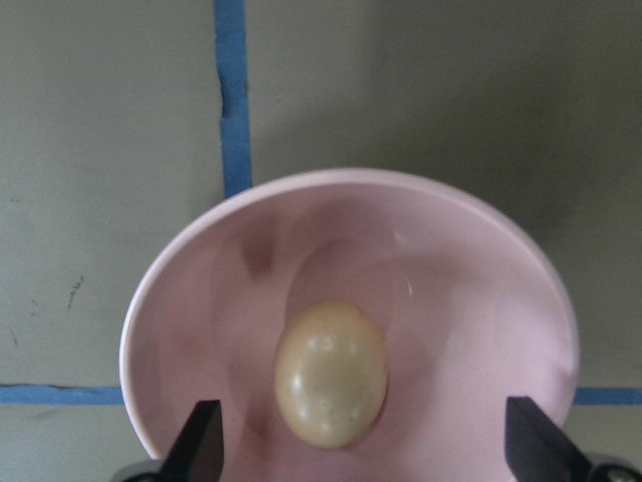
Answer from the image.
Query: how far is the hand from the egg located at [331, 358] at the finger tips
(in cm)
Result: 2.0 centimetres, roughly.
